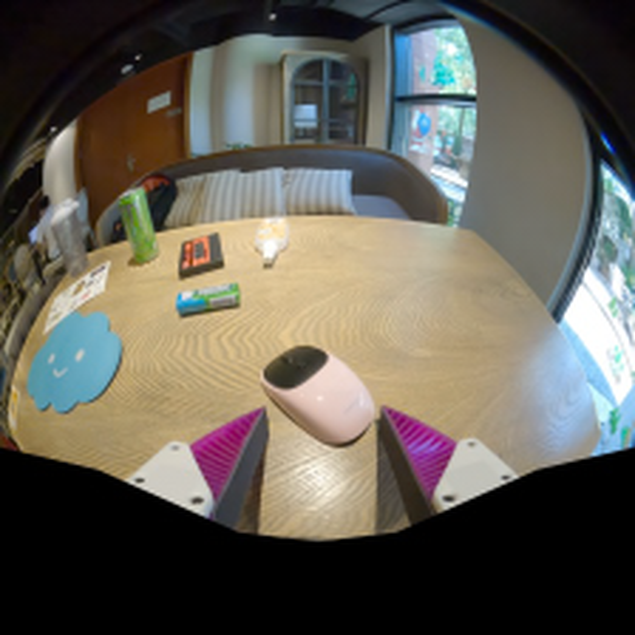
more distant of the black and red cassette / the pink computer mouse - the black and red cassette
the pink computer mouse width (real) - 0.06 m
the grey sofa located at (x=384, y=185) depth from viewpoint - 1.23 m
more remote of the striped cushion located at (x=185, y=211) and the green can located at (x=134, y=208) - the striped cushion
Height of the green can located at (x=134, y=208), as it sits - 0.14 m
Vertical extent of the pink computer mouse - 0.03 m
